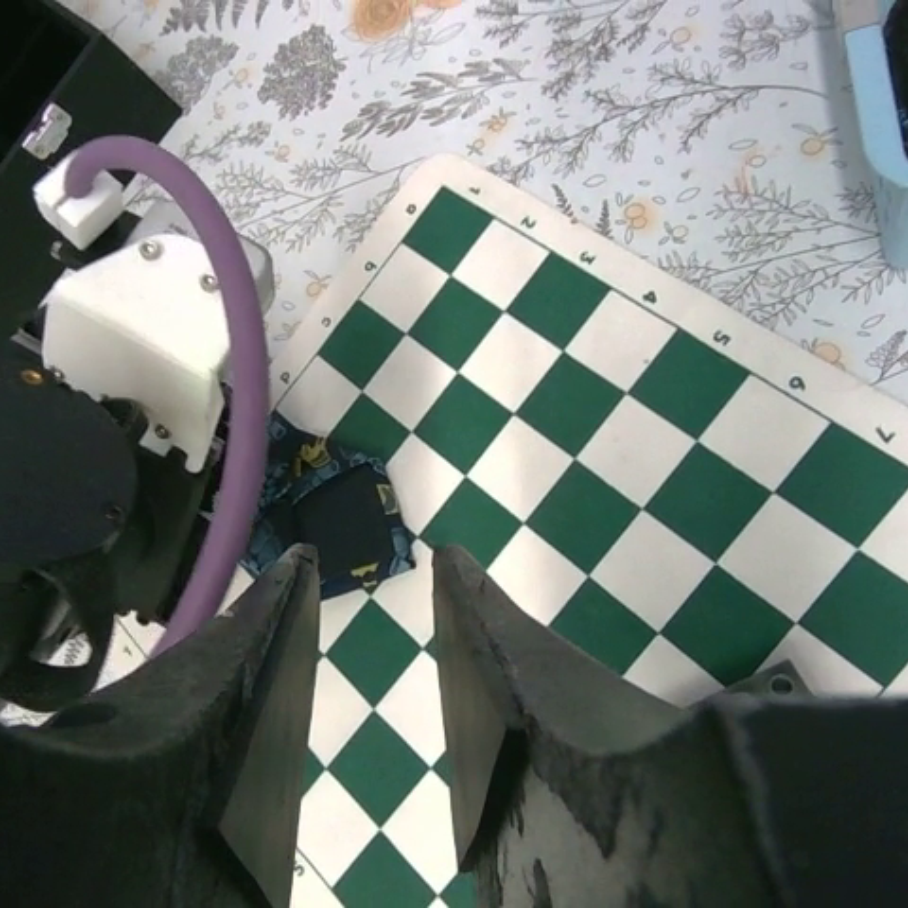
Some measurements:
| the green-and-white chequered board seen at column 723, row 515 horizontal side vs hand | right |
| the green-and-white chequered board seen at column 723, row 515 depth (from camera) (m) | 0.338 |
